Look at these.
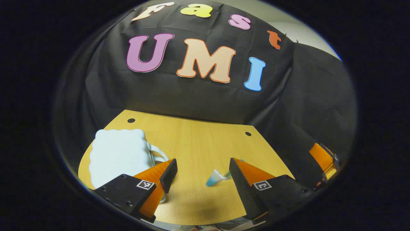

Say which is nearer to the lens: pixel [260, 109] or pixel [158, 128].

Pixel [158, 128]

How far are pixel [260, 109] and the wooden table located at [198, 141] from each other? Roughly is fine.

About 0.58 m

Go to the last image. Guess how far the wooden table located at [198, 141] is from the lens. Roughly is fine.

About 0.61 m

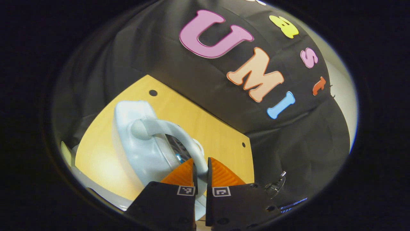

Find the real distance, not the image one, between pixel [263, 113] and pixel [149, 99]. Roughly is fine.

About 0.73 m

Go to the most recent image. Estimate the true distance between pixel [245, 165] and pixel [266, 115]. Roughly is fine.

About 0.47 m

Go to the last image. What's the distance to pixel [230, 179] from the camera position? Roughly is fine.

About 0.08 m

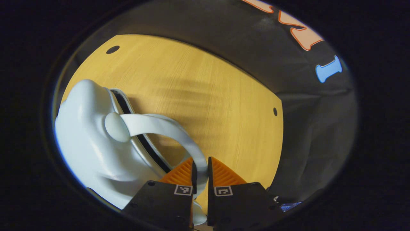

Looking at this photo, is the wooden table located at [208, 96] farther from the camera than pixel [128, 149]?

Yes

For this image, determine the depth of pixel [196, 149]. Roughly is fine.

About 0.11 m

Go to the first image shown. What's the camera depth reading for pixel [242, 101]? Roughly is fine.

About 0.70 m

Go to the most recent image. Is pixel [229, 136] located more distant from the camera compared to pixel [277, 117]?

No

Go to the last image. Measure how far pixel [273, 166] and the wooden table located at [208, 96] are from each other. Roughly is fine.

About 0.60 m

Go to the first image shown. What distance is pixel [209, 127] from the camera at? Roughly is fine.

About 0.76 m

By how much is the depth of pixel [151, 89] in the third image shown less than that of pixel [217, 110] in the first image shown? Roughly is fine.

0.51 m

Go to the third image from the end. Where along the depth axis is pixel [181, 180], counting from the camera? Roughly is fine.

About 0.36 m

